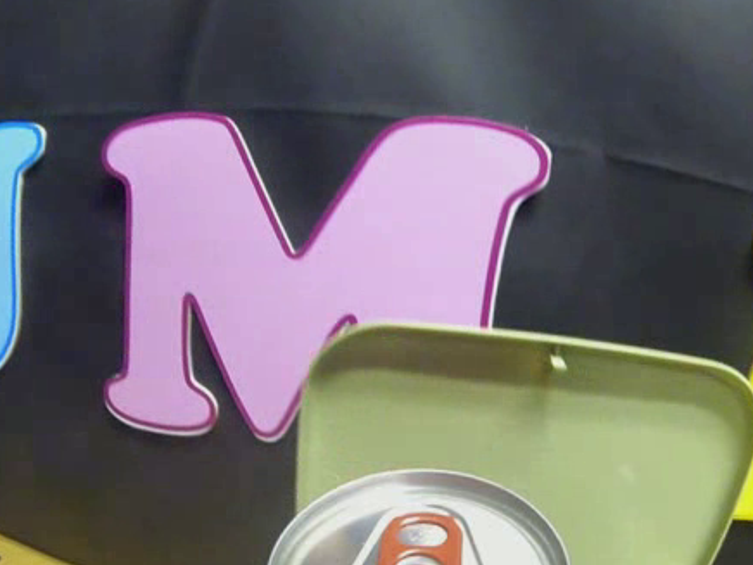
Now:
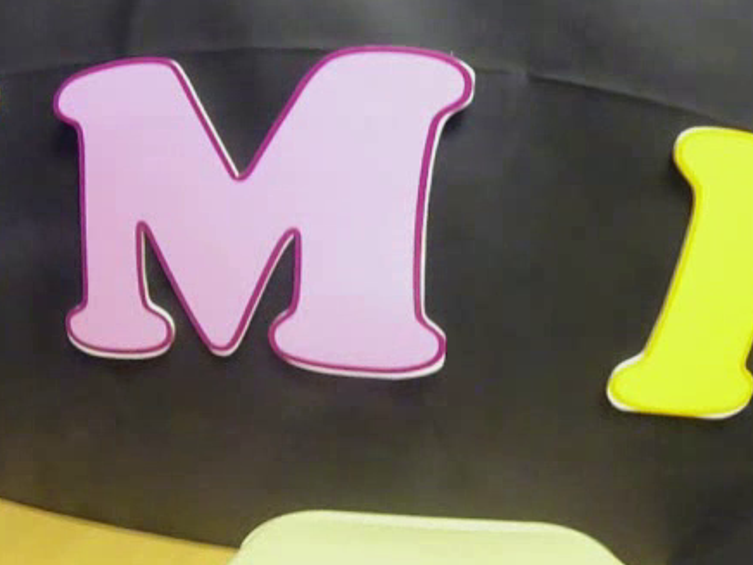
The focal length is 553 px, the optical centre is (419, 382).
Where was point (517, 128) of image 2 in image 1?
[592, 214]
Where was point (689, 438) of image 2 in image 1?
[746, 540]
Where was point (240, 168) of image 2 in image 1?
[296, 245]
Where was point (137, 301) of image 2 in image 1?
[180, 376]
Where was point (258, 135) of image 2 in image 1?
[316, 209]
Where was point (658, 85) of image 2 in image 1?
[740, 168]
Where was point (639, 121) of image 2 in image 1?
[720, 208]
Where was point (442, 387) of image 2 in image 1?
hidden
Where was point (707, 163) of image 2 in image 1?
out of view
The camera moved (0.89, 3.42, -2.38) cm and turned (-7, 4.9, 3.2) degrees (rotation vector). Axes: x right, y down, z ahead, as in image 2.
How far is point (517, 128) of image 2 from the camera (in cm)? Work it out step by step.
In image 1: (592, 214)
Lens distortion: too large to triangulate
Depth ≈ 37.5 cm
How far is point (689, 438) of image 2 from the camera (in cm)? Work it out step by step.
In image 1: (746, 540)
Lens distortion: too large to triangulate
Depth ≈ 50.5 cm
